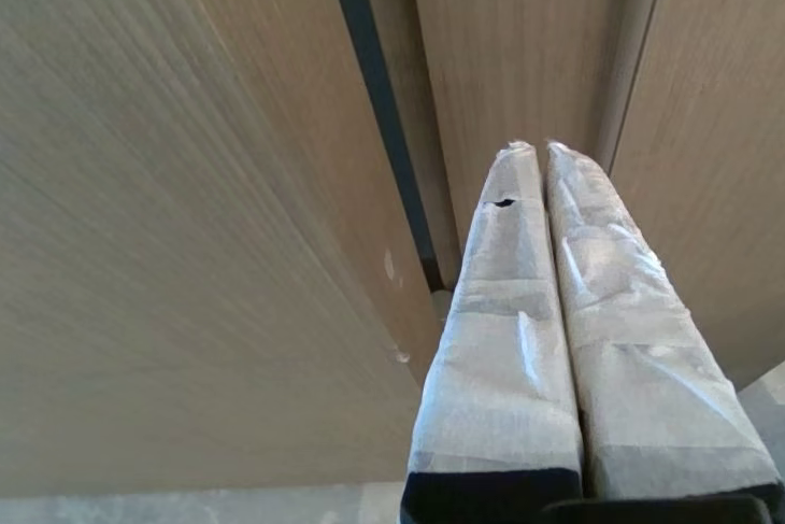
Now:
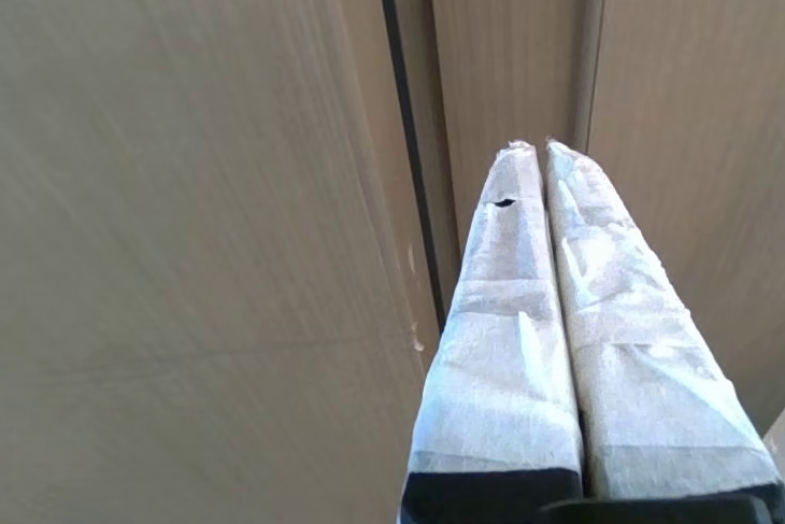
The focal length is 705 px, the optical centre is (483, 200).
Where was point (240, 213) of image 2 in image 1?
[145, 280]
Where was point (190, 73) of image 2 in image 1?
[8, 161]
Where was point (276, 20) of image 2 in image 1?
[115, 101]
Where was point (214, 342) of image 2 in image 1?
[158, 368]
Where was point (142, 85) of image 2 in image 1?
out of view
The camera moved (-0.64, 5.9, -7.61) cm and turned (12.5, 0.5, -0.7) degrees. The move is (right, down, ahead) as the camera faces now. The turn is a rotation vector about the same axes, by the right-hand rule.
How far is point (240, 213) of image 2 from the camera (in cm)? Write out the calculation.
In image 1: (145, 280)
Lens distortion: small
Corrected for the turn = (145, 280) rotated by (-12.5, -0.5, 0.7) degrees = (118, 439)
Shift in y = 439 - 213 = 226 px
Pixels from centre = 439 - 200 = 239 px
Depth = (focal length · move down - pixels from centre · move ahead) / shift = (705 · 5.9 - 239 · (-7.61)) / 226 = (4159.5 - (-1818.79)) / 226 = 5978.29 / 226 = 26.5 cm
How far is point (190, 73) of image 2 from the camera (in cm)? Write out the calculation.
In image 1: (8, 161)
Lens distortion: small
Corrected for the turn = (8, 161) rotated by (-12.5, -0.5, 0.7) degrees = (-7, 310)
Shift in y = 310 - 73 = 237 px
Pixels from centre = 310 - 200 = 110 px
Depth = (focal length · move down - pixels from centre · move ahead) / shift = (705 · 5.9 - 110 · (-7.61)) / 237 = (4159.5 - (-837.1)) / 237 = 4996.6 / 237 = 21.1 cm
